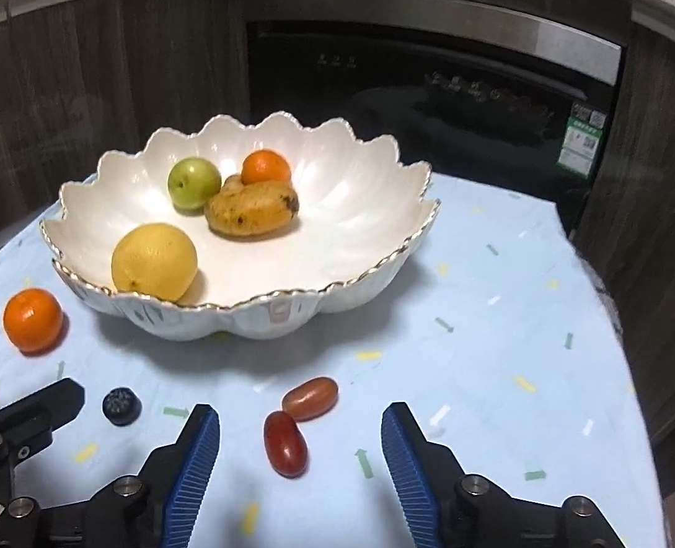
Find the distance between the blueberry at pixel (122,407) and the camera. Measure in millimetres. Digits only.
168
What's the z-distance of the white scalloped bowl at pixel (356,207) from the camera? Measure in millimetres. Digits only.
323
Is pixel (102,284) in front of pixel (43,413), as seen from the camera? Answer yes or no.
No.
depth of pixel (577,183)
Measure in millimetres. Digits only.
400
